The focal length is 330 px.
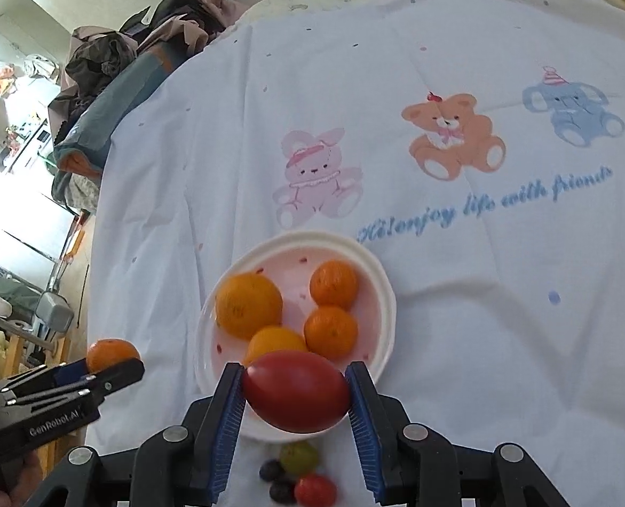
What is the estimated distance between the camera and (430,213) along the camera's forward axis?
28.9 centimetres

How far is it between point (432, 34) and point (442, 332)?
1.561 ft

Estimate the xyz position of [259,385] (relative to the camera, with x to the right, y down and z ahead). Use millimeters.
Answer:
(-18, 44, 104)

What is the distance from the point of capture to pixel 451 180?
295 millimetres

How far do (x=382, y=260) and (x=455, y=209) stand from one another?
3.26 inches

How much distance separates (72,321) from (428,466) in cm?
209.1

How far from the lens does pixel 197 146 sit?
0.518 metres

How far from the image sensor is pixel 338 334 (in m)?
0.247

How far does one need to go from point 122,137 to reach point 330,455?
23.35 inches

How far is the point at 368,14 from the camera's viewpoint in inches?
22.04

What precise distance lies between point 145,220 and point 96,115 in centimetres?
25.3

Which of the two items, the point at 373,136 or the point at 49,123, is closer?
the point at 373,136

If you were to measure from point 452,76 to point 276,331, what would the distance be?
1.256 ft

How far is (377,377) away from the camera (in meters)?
0.223

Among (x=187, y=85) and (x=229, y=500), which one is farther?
(x=187, y=85)

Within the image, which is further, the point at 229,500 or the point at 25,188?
the point at 25,188

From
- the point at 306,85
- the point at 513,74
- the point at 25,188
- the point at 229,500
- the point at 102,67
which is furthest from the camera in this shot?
the point at 25,188

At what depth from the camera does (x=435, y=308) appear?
0.246 metres

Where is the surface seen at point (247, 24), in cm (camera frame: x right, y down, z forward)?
(-15.6, -60.0, 69.1)

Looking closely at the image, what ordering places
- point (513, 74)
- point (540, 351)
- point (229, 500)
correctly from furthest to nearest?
point (513, 74) → point (229, 500) → point (540, 351)

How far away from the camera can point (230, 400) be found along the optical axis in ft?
0.297

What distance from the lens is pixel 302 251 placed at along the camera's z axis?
33.1 centimetres

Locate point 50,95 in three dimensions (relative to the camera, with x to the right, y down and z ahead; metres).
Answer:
(-2.281, -1.518, 1.993)
